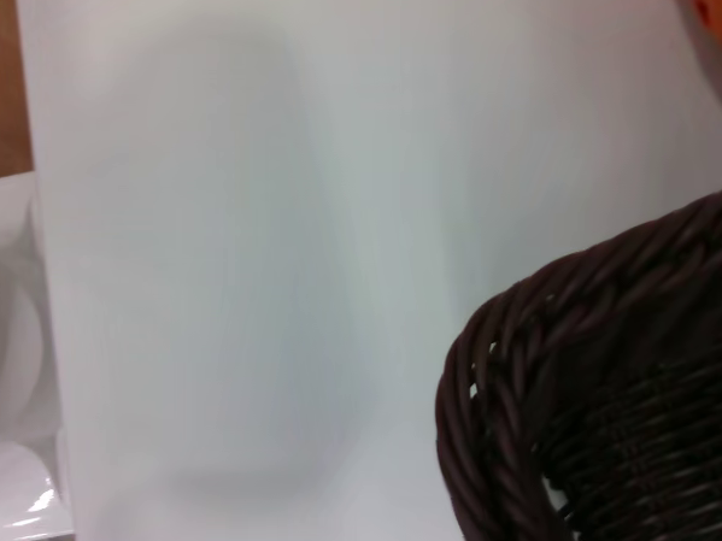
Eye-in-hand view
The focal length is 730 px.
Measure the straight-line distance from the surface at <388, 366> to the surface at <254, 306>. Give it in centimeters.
5.4 cm

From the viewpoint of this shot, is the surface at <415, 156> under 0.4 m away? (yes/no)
yes

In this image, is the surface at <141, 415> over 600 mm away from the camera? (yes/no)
no

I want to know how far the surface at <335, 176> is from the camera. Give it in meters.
0.272 m

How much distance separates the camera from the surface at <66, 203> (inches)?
11.0 in

